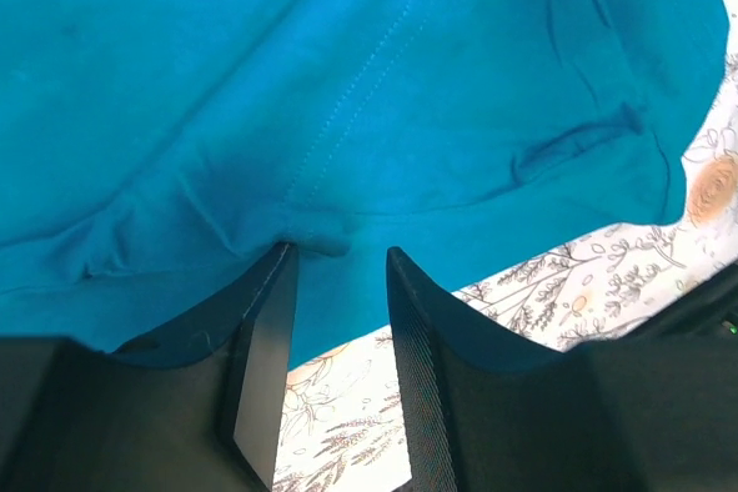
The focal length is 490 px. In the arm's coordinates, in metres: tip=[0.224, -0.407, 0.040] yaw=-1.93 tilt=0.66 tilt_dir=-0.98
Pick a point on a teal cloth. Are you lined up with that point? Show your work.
Teal cloth: at (470, 80)
Going straight down, the gripper lands at: (322, 239)
Offset right in the image ≈ 0.053 m
Offset up in the image ≈ 0.049 m
Image right, in the arm's axes = (cos(yaw), sin(yaw)) = (cos(-1.93), sin(-1.93)) = (-0.352, -0.936)
Image up, in the arm's axes = (-sin(yaw), cos(yaw)) = (0.936, -0.352)
Move = offset right × image right + offset up × image up = 0.053 × (-0.352, -0.936) + 0.049 × (0.936, -0.352) = (0.027, -0.067) m
Target = tip + move = (0.224, -0.407) + (0.027, -0.067) = (0.251, -0.474) m
Length of the move = √(0.027² + (-0.067)²) = 0.072 m
Lined up (within 0.02 m)? 0.072 ≥ 0.02, so no
